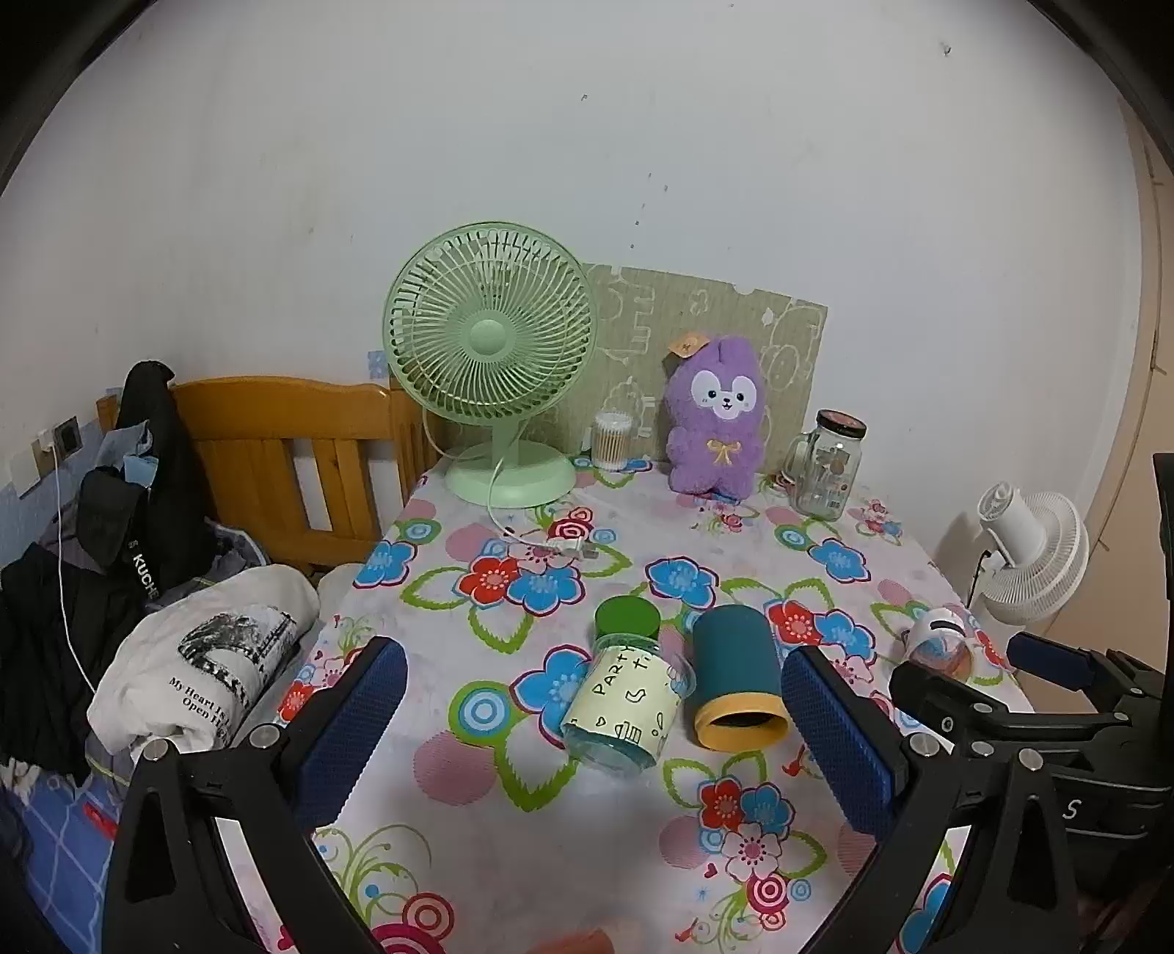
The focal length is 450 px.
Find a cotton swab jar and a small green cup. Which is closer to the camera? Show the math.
Cotton swab jar: at (611, 439), depth ≈ 62.4 cm
Small green cup: at (626, 618), depth ≈ 33.0 cm
Compare the depths: 33.0 < 62.4
Closer to the camera: small green cup
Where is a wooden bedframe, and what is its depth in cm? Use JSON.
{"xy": [294, 456], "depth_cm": 67.5}
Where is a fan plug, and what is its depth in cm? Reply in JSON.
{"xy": [569, 547], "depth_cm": 45.1}
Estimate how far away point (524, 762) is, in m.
0.26
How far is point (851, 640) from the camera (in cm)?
37.1
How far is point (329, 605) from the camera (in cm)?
58.4
